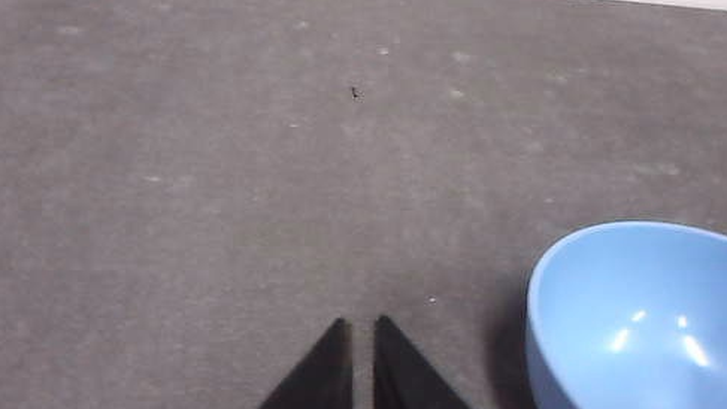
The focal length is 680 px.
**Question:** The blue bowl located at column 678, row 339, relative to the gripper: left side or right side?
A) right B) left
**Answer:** A

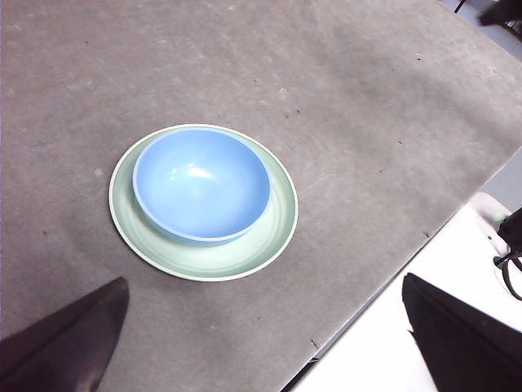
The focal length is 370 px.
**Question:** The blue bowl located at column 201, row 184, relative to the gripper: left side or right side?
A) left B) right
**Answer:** A

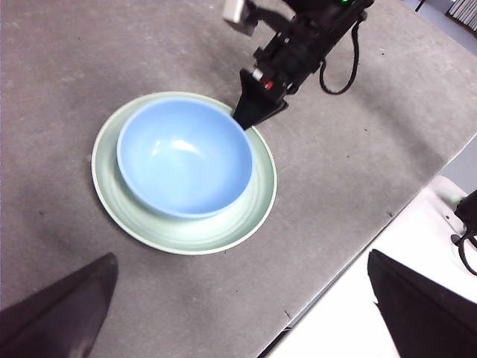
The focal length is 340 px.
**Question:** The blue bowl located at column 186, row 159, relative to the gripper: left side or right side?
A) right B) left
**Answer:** B

